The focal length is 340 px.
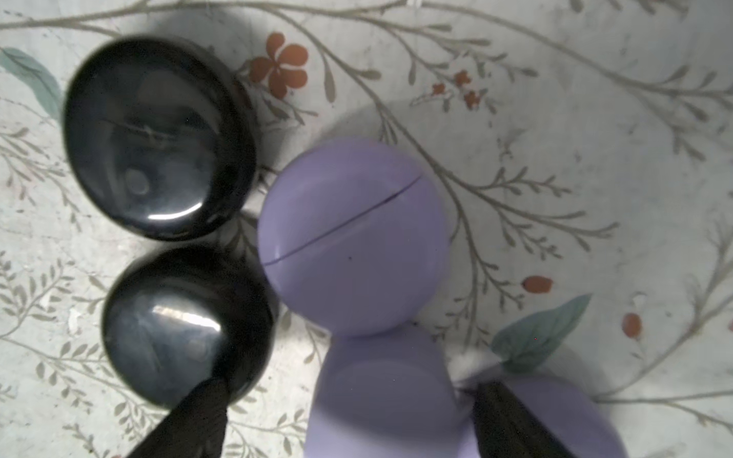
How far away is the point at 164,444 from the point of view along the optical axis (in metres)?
0.071

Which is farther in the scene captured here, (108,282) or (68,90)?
(108,282)

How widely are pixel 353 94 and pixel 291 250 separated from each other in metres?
0.043

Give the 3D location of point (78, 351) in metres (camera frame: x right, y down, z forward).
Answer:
(-0.103, 0.041, 0.123)

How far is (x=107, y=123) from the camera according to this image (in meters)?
0.077

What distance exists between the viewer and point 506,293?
4.24 inches

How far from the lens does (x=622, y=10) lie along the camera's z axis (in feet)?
0.272

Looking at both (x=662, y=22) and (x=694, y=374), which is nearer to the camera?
(x=662, y=22)

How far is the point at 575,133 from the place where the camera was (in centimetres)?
9.2

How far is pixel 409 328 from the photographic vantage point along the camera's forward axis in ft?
0.339

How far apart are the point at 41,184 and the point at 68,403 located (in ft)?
0.262

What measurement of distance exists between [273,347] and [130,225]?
5.7cm

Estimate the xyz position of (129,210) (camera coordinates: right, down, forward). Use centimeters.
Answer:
(-5.9, -0.4, 8.3)

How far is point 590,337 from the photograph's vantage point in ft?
0.362

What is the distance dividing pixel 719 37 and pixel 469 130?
0.202 feet

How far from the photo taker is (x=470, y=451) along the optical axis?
0.340ft

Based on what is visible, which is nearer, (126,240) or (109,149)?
(109,149)

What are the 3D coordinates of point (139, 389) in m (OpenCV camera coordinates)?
(-0.066, 0.043, 0.101)

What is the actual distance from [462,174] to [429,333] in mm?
48

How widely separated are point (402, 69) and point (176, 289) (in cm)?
8.1

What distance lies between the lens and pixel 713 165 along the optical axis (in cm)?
9.3
